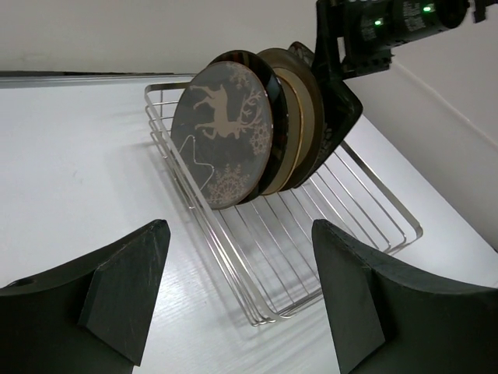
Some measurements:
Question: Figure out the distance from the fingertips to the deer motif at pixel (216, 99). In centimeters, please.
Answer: The gap is 33.7 cm.

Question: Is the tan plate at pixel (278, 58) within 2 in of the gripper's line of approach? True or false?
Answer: false

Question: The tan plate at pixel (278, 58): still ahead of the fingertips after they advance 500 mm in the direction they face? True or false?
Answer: false

